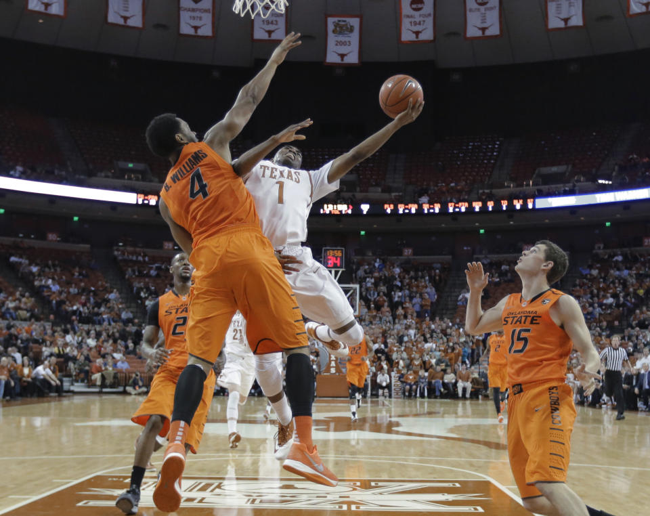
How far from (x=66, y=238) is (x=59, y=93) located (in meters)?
6.85

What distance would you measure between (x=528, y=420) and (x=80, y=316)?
2424 centimetres

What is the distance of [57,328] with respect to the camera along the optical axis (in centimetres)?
2398

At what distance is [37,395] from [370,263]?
18073 millimetres

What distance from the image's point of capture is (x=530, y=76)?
31.6 metres

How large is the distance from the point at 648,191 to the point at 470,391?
1261cm

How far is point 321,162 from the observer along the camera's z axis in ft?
108

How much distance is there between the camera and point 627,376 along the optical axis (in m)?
17.8

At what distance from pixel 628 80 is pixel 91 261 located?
26.4 m

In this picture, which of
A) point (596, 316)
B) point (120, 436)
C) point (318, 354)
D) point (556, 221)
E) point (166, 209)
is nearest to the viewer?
point (166, 209)

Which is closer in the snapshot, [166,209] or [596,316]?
[166,209]

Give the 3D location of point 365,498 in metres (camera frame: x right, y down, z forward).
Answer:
(0.35, 2.12, 5.84)

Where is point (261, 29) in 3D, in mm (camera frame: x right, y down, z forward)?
(-2282, -8149, 23688)

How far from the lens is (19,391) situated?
746 inches

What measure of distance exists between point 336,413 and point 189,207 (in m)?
12.3

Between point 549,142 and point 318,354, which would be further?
point 549,142

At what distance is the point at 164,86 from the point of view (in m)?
31.9

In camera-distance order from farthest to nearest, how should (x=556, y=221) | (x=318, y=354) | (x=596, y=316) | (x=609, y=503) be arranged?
1. (x=556, y=221)
2. (x=596, y=316)
3. (x=318, y=354)
4. (x=609, y=503)

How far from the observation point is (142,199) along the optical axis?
30.1 metres

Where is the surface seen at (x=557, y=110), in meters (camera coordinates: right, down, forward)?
(11.28, -7.14, 32.22)

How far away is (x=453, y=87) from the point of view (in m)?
32.2

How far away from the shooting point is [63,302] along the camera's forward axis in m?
27.1

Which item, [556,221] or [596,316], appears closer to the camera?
[596,316]
